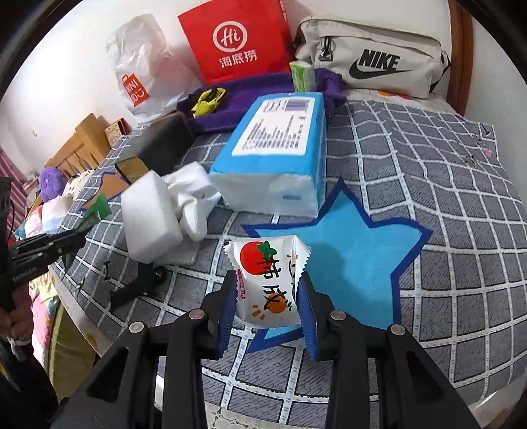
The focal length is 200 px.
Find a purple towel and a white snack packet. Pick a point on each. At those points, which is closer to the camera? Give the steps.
Purple towel: at (242, 91), depth ~ 40.6 cm
White snack packet: at (269, 265), depth ~ 11.7 cm
Comparison: 11.7 < 40.6
Answer: white snack packet
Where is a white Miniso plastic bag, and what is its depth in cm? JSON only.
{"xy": [152, 79], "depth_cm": 34.5}
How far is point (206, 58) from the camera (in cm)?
36.2
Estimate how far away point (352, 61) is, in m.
0.288
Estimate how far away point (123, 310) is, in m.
0.165
